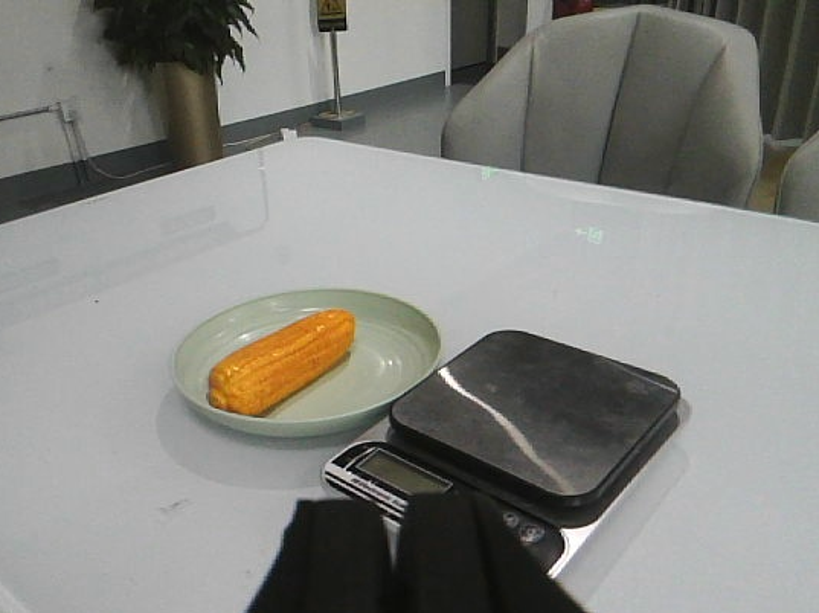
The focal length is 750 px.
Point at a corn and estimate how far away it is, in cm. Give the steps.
Pixel: (279, 365)
Opposite edges: (267, 336), (299, 389)
Size in the image = sqrt((299 - 267)^2 + (389 - 336)^2) = 62 px
Physical size: about 4.4 cm
Depth = focal length * physical size / size in the image = 750 * 4.4 / 62 = 53.2 cm
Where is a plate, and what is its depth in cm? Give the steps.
Pixel: (395, 351)
Opposite edges: (173, 363), (436, 363)
Size in the image = 436 - 173 = 263 px
Physical size: about 19.1 cm
Depth = focal length * physical size / size in the image = 750 * 19.1 / 263 = 54.5 cm
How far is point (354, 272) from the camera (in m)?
0.739
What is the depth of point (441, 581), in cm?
9.5
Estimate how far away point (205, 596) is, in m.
0.385
